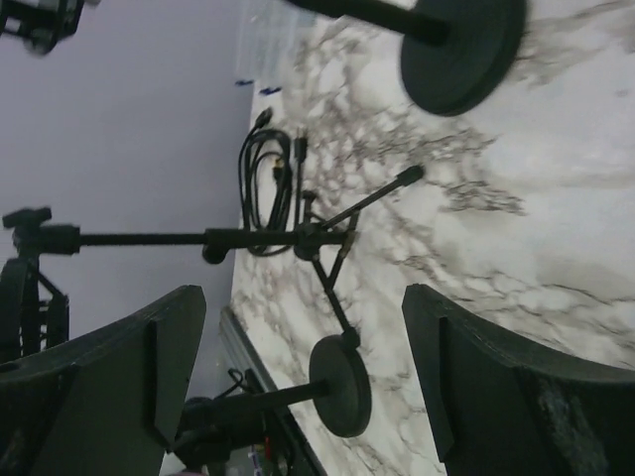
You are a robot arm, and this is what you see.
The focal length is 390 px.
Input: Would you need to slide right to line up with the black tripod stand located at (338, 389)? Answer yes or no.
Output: Yes.
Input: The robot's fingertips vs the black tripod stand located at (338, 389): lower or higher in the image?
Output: Higher.
